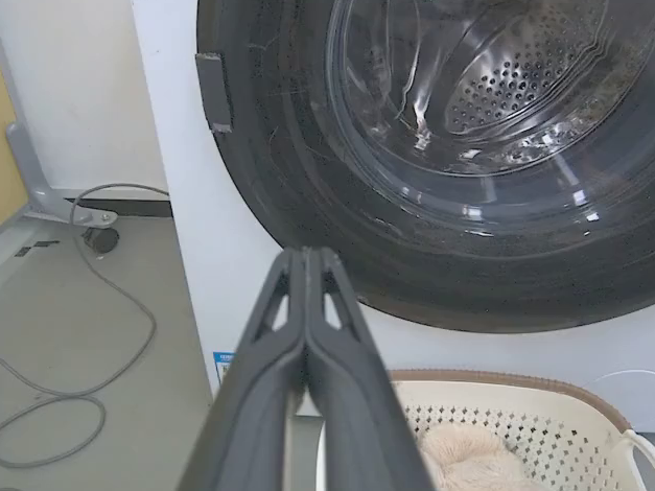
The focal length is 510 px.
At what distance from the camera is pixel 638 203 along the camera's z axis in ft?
1.422

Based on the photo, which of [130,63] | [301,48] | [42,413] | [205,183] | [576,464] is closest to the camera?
[301,48]

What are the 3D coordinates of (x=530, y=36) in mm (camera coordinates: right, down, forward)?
(167, -174, 421)

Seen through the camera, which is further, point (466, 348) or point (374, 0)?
point (466, 348)

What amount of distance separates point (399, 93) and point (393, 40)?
4.8 centimetres

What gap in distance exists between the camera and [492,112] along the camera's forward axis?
0.461m

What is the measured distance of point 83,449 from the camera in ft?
2.216

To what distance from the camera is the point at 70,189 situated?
45.33 inches

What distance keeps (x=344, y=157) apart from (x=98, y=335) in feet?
1.990

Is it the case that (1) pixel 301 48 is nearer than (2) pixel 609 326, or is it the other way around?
(1) pixel 301 48

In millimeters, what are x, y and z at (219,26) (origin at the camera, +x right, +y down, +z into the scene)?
(-78, -158, 364)

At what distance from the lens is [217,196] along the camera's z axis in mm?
480

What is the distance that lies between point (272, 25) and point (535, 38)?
0.717ft

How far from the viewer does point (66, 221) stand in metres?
1.092

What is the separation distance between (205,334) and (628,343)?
462mm

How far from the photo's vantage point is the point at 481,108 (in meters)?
0.460

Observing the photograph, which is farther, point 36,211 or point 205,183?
point 36,211

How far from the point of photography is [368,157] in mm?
471

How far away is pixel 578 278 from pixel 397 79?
0.240 meters

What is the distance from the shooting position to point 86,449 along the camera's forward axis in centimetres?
67.5

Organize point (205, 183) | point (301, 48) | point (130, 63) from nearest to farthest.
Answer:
point (301, 48) → point (205, 183) → point (130, 63)

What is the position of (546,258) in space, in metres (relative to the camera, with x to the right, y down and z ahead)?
(0.195, 0.012, 0.460)

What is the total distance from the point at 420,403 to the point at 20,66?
3.191 feet
